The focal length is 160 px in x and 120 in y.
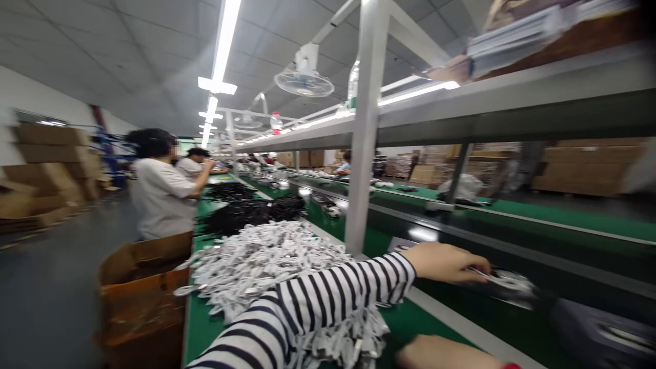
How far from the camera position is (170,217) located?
3.277ft

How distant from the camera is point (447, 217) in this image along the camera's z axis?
3.443 ft

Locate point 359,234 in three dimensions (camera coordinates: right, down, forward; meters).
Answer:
(0.087, 0.180, 0.440)

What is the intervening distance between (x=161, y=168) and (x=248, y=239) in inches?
35.15

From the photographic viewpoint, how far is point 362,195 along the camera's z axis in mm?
394

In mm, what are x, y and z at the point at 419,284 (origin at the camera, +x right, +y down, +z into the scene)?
(202, 288, 351)

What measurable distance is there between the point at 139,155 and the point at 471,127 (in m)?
1.911

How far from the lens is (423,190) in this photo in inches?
47.19

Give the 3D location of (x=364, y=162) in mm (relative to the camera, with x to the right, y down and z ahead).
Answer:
(84, -68, 368)

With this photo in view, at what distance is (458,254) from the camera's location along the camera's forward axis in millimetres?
256

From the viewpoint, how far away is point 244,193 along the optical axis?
3.954 feet

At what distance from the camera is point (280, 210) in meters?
0.702

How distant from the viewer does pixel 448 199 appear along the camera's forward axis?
960 mm

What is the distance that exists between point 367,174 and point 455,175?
819 millimetres

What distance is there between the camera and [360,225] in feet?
1.409
